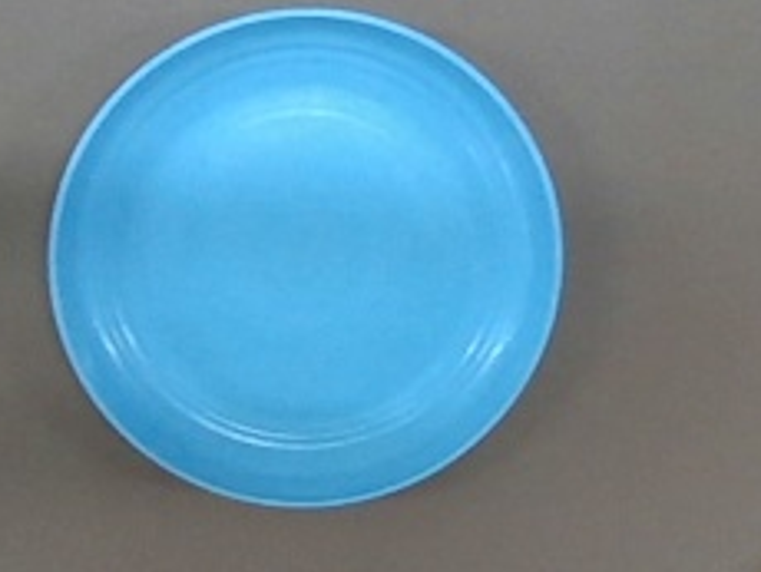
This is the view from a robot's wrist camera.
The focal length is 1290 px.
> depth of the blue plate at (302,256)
That's 51.5 centimeters.
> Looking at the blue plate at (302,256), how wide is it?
Approximately 19.9 centimeters.
